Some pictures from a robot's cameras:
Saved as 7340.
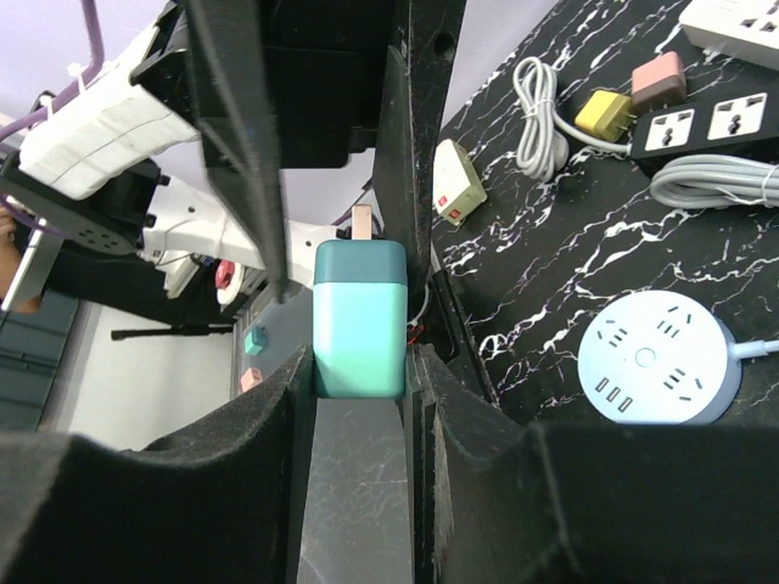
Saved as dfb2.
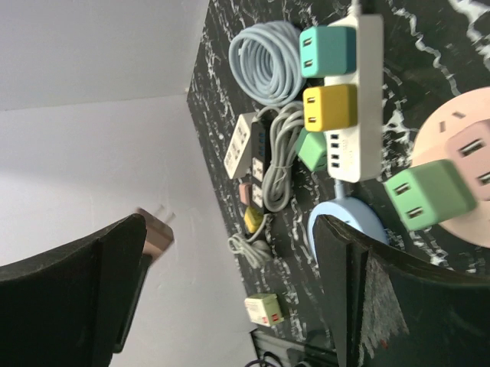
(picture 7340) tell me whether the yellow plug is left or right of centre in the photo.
right
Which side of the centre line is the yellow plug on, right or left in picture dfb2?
right
